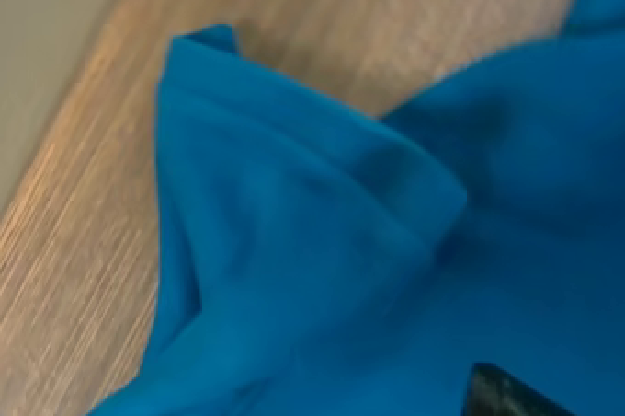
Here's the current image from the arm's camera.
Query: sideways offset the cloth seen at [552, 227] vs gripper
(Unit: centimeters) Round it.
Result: Around 9 cm to the right.
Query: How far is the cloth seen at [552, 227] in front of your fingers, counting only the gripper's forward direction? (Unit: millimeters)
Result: Around 75 mm to go.
